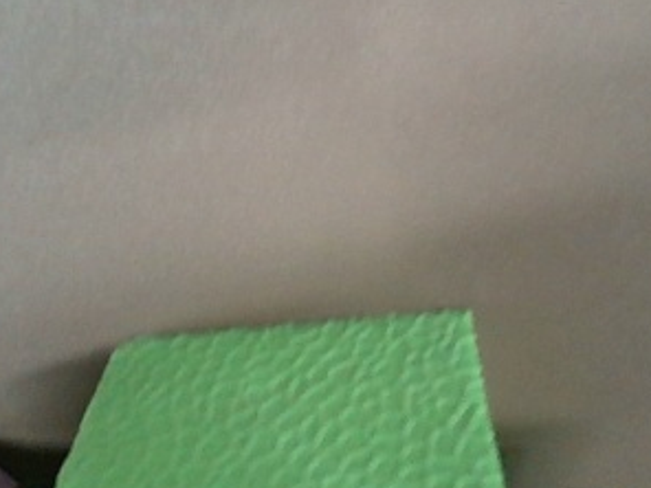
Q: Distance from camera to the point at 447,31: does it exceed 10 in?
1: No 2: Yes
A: 1
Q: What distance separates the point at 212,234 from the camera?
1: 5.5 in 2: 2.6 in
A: 1
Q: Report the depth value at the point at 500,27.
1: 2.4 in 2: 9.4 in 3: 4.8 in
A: 3
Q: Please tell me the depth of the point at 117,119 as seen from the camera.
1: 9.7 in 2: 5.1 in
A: 2
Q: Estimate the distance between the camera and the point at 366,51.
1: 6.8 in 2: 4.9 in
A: 2
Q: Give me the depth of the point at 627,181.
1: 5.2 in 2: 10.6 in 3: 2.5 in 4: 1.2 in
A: 1
